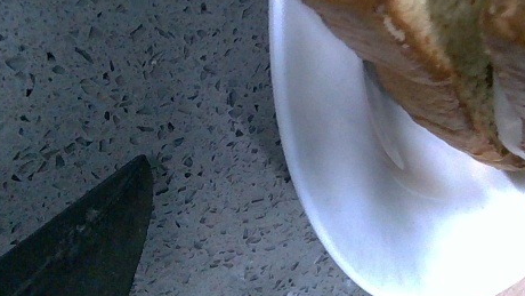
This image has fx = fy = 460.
> Are the gripper fingertips closer than 2.6 centimeters to the plate at (430, 229)?
No
